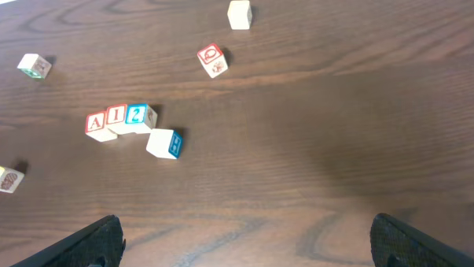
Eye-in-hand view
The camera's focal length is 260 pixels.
- gap fingertips the block at (x=163, y=146): 24.4cm
